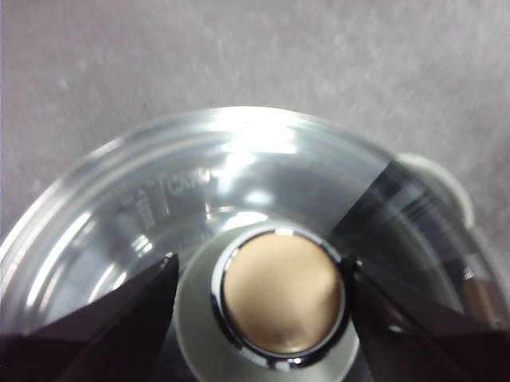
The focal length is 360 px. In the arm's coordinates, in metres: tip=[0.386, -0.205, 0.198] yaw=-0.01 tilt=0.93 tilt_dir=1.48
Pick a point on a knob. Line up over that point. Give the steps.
Knob: pixel (280, 306)
Where the gripper would land: (260, 264)
Gap right in the picture ~ 0.006 m
Gap up in the picture ~ -0.018 m
Picture right, in the arm's axes = (cos(yaw), sin(yaw)) = (cos(-0.01), sin(-0.01)) = (1.000, -0.010)
Picture up, in the arm's axes = (-sin(yaw), cos(yaw)) = (0.010, 1.000)
Move = gap right * picture right + gap up * picture up = 0.006 * (1.000, -0.010) + (-0.018) * (0.010, 1.000) = (0.006, -0.018) m
Target = tip + move = (0.386, -0.205) + (0.006, -0.018) = (0.392, -0.223) m
Distance to move = sqrt(0.006**2 + (-0.018)**2) = 0.019 m
Lined up already (within 0.02 m)? 0.019 < 0.02, so yes
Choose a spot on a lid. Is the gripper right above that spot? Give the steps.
Lid: pixel (199, 191)
Where the gripper would land: (260, 264)
Gap right in the picture ~ -0.031 m
Gap up in the picture ~ 0.073 m
Picture right, in the arm's axes = (cos(yaw), sin(yaw)) = (cos(-0.01), sin(-0.01)) = (1.000, -0.010)
Picture up, in the arm's axes = (-sin(yaw), cos(yaw)) = (0.010, 1.000)
Move = gap right * picture right + gap up * picture up = -0.031 * (1.000, -0.010) + 0.073 * (0.010, 1.000) = (-0.030, 0.073) m
Target = tip + move = (0.386, -0.205) + (-0.030, 0.073) = (0.356, -0.132) m
Distance to move = sqrt((-0.030)**2 + 0.073**2) = 0.079 m
Lined up (within 0.02 m)? 0.079 >= 0.02, so no
